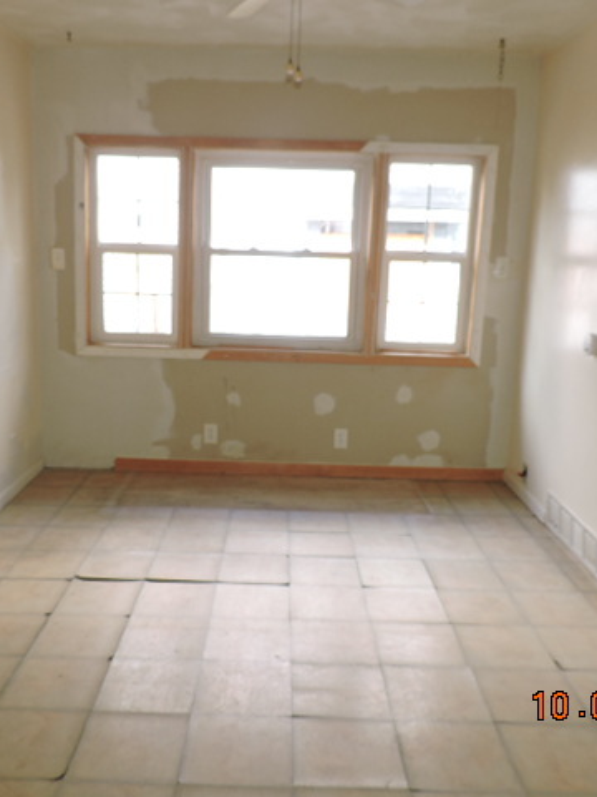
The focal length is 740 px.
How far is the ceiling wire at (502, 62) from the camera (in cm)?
382.0
